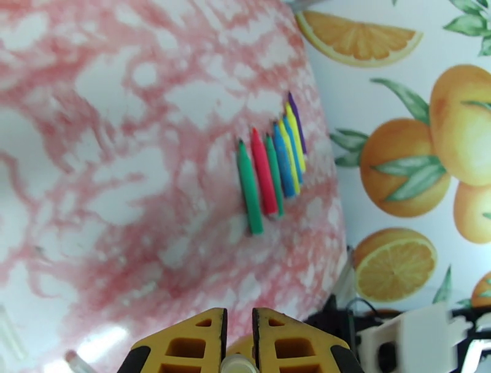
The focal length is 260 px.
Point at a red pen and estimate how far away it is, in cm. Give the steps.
Location: (270, 205)
Edge pixels: (255, 128), (271, 213)
Size in the image = sqrt((271 - 255)^2 + (213 - 128)^2) = 86 px
True size: about 11.6 cm
Distance = focal length * true size / size in the image = 260 * 11.6 / 86 = 35.1 cm
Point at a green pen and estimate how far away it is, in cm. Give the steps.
Location: (246, 172)
Edge pixels: (239, 139), (258, 234)
Size in the image = sqrt((258 - 239)^2 + (234 - 139)^2) = 97 px
True size: about 11.9 cm
Distance = focal length * true size / size in the image = 260 * 11.9 / 97 = 31.9 cm
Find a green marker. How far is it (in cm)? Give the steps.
Location: (270, 148)
Edge pixels: (268, 134), (282, 214)
Size in the image = sqrt((282 - 268)^2 + (214 - 134)^2) = 81 px
True size: about 11.6 cm
Distance = focal length * true size / size in the image = 260 * 11.6 / 81 = 37.2 cm
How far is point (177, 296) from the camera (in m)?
0.232
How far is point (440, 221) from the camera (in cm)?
53.5
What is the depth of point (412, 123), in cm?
52.2
